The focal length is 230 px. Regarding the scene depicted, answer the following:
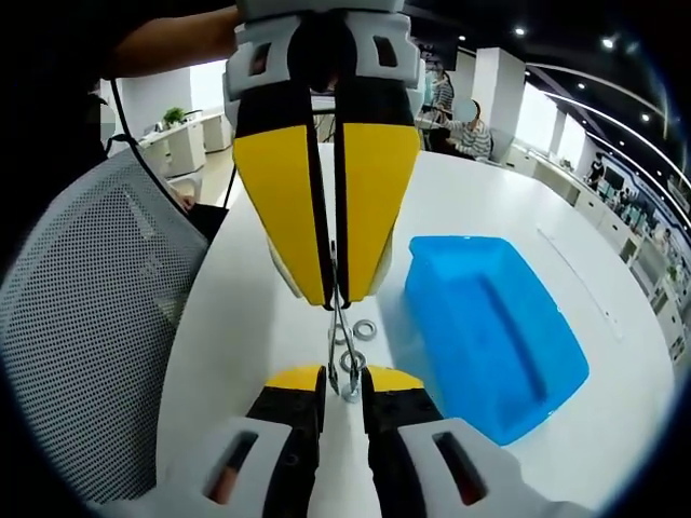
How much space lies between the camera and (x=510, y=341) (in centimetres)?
16.5

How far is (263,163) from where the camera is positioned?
2.00 inches

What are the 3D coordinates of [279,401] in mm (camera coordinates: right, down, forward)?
(-25, 50, 69)

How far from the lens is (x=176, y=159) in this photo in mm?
2317

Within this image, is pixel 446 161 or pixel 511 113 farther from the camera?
pixel 511 113

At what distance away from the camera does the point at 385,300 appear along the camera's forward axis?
0.661 feet

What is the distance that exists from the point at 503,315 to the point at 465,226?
0.17 m

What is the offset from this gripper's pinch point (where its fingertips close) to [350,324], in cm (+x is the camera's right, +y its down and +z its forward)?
(-0.2, -1.3, 5.5)

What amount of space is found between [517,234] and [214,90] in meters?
4.98

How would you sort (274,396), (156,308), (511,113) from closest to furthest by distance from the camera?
(274,396) < (156,308) < (511,113)

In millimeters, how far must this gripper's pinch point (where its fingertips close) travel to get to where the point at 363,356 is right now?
35

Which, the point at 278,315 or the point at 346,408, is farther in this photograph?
the point at 278,315

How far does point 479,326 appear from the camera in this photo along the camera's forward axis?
179 millimetres

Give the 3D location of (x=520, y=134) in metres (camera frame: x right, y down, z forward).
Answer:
(3.440, -2.569, 2.980)

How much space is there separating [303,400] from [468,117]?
2390mm

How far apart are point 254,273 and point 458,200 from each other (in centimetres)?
37.2

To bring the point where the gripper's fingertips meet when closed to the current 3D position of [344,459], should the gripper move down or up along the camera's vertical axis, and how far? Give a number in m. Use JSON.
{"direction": "down", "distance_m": 0.058}

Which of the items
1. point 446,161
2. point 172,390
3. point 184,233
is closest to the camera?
point 172,390

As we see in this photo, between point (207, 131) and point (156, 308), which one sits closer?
point (156, 308)

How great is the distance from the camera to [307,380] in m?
0.09

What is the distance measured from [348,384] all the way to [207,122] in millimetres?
4297

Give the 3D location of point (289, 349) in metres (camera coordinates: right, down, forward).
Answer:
(-0.043, 0.064, 0.159)

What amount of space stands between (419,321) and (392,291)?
41mm

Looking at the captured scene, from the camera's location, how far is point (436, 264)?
204 millimetres

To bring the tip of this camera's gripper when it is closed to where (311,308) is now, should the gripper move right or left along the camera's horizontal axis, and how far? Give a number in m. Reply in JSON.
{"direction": "left", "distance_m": 0.034}

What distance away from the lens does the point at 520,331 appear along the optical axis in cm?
16.7

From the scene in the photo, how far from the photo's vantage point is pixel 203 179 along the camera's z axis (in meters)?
2.29
